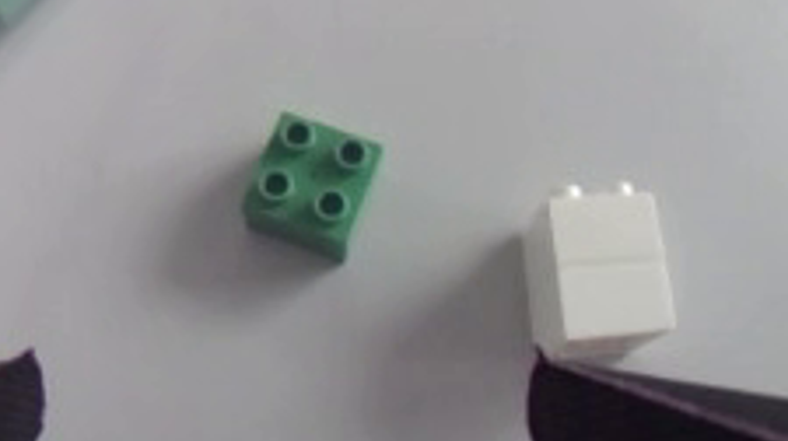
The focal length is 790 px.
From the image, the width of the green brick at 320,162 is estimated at 0.031 m.
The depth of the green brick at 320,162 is 0.221 m.
